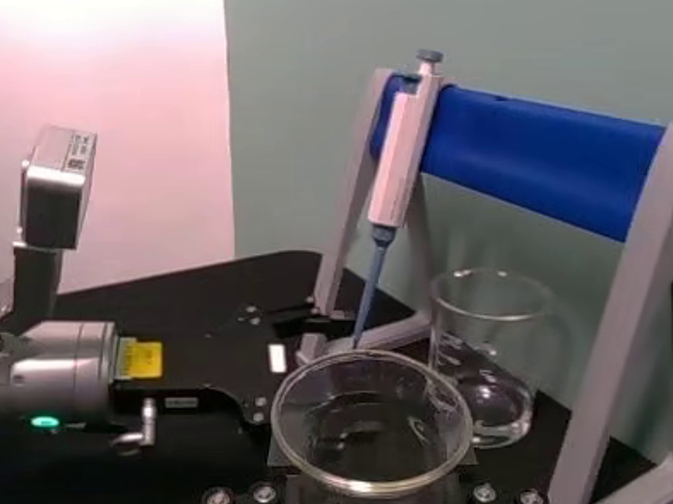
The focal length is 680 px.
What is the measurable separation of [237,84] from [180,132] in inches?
4.60

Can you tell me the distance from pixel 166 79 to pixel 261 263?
0.36 meters

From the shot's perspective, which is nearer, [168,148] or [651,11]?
[651,11]

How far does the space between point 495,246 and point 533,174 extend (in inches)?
7.56

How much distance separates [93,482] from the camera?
1.587ft

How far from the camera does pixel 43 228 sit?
0.29 meters

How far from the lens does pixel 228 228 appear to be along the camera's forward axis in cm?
115.5

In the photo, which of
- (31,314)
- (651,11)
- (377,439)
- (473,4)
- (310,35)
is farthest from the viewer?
(310,35)

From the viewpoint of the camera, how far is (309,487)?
0.493ft

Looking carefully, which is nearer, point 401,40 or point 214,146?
point 401,40

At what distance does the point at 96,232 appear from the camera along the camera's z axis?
1057 millimetres

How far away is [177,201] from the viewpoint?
1.09m

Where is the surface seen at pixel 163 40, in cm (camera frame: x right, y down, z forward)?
(-25.6, -31.5, 98.9)

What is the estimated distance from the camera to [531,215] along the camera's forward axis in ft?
1.90

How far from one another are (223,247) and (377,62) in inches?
21.26

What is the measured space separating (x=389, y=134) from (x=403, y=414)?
36.3 centimetres

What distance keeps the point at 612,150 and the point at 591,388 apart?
0.456 feet

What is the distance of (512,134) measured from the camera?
45.5cm

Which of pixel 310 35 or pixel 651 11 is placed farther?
pixel 310 35

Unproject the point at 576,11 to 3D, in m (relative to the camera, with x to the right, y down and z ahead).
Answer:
(0.181, -0.182, 0.499)

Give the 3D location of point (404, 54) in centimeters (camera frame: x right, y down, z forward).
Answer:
(7.0, -20.2, 68.0)

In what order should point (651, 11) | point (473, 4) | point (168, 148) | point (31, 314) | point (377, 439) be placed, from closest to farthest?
point (377, 439) < point (31, 314) < point (651, 11) < point (473, 4) < point (168, 148)

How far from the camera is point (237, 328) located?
1.355ft
